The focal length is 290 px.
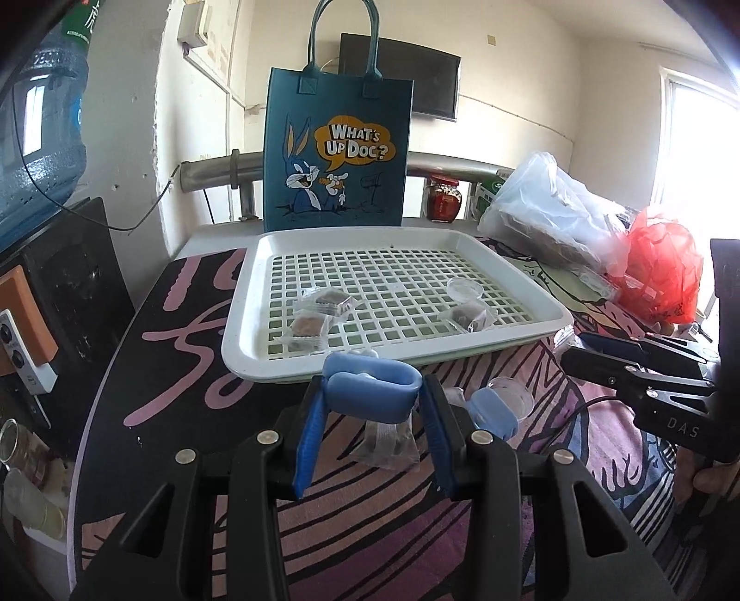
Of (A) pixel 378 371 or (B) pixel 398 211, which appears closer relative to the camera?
(A) pixel 378 371

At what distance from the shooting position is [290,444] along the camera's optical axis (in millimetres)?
74

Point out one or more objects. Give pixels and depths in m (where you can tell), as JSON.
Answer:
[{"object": "tray", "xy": [531, 318]}, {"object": "blue clip", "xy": [372, 391], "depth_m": 0.108}]

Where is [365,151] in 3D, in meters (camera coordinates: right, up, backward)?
(-0.011, 0.281, -0.447)

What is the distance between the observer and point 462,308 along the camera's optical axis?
0.805 ft

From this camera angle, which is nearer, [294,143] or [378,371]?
[378,371]

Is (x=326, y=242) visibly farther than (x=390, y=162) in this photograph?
No

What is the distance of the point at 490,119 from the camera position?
152.4cm

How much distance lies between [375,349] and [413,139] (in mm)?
1729

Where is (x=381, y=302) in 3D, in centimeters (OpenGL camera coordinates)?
(0.9, 0.8, -27.8)

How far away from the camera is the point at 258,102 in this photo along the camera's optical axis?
1132 mm

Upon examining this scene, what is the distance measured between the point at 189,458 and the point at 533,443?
7.94 inches

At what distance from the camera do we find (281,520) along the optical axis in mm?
114

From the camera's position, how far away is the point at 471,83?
1.351 metres

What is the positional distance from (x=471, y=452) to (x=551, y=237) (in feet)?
1.636

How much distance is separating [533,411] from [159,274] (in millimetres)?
548

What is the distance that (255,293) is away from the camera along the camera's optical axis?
0.248 meters

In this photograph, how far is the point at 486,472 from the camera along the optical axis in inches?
2.40
